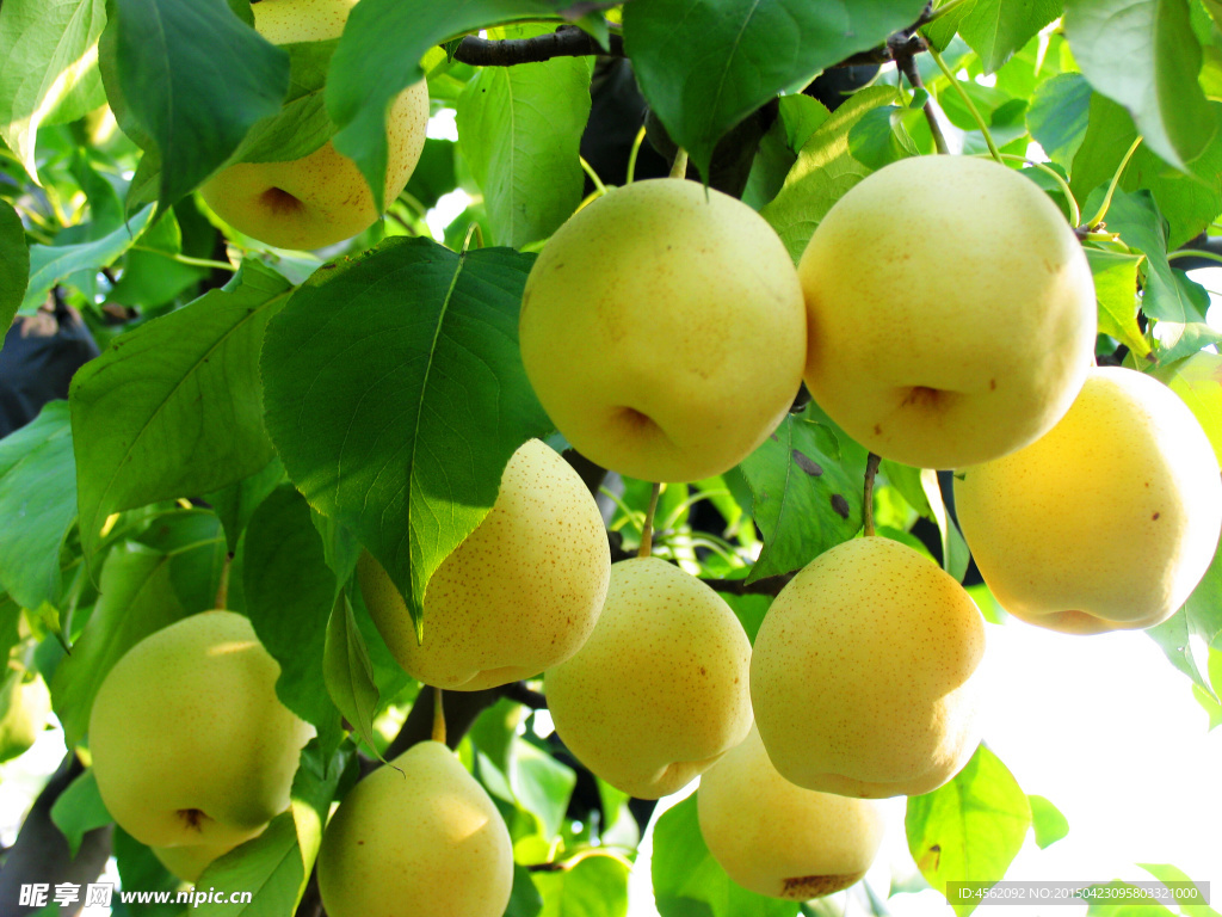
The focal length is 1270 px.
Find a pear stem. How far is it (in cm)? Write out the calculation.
Pixel: (869, 492)
Opposite edges: (866, 536), (872, 453)
Span in the image = sqrt((872 - 866)**2 + (536 - 453)**2) = 83 px
True span ~ 3.0 cm
Depth = focal length * true span / span in the image = 1270 * 3.0 / 83 = 45.9 cm
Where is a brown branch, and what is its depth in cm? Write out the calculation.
Pixel: (535, 48)
Opposite edges: (455, 54), (622, 42)
Span in the image = sqrt((622 - 455)**2 + (54 - 42)**2) = 167 px
True span ~ 5.3 cm
Depth = focal length * true span / span in the image = 1270 * 5.3 / 167 = 40.3 cm
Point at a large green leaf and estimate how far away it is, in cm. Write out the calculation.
Pixel: (405, 399)
Opposite edges: (414, 242), (419, 623)
Span in the image = sqrt((419 - 414)**2 + (623 - 242)**2) = 381 px
True span ~ 10.8 cm
Depth = focal length * true span / span in the image = 1270 * 10.8 / 381 = 36.0 cm
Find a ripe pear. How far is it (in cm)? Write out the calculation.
Pixel: (948, 311)
Opposite edges: (937, 157), (955, 467)
Span in the image = sqrt((955 - 937)**2 + (467 - 157)**2) = 311 px
True span ~ 7.5 cm
Depth = focal length * true span / span in the image = 1270 * 7.5 / 311 = 30.6 cm
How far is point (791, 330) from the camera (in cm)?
30.4
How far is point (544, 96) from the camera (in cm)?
50.2
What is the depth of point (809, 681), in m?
0.402
